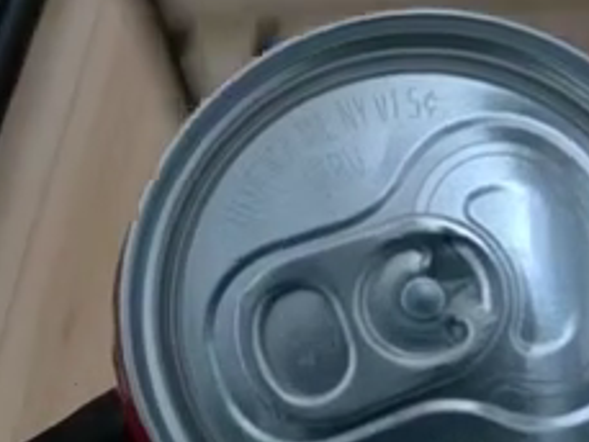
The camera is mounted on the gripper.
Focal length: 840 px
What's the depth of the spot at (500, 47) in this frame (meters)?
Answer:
The camera is 0.091 m from the spot at (500, 47).
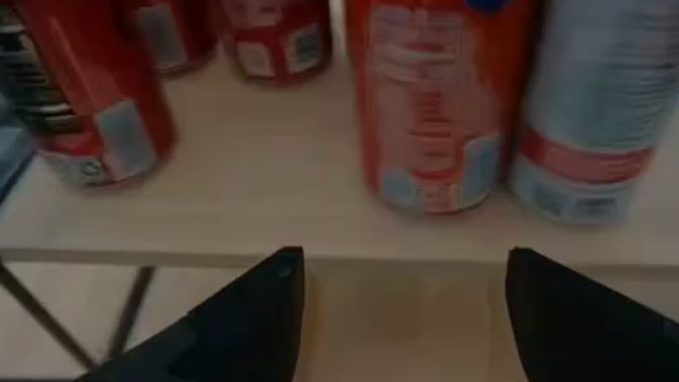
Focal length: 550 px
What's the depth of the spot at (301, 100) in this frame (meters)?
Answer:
The camera is 0.307 m from the spot at (301, 100).
